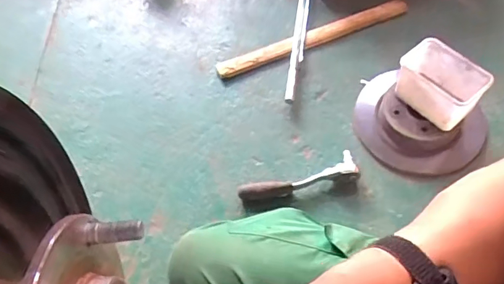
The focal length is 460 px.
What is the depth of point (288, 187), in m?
0.916
